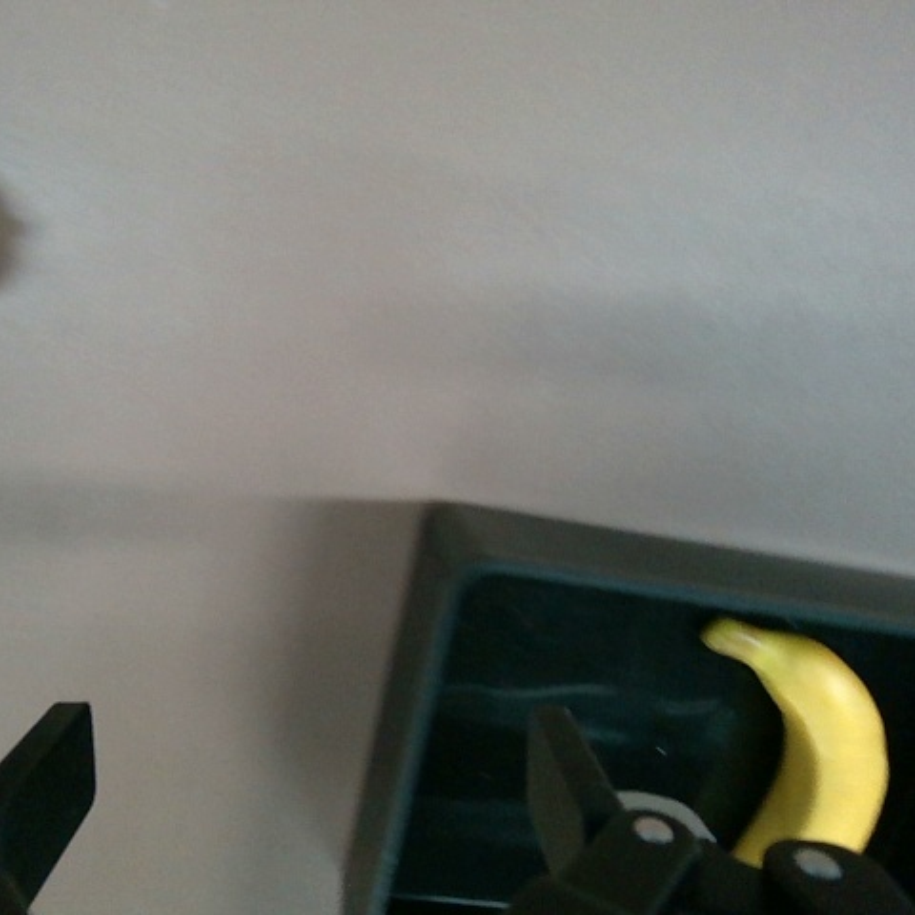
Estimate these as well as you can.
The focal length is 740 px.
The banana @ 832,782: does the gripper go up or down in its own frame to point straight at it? Down.
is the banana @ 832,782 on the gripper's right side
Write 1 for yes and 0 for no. 1
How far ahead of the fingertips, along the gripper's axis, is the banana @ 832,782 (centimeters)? 17.6 centimeters.
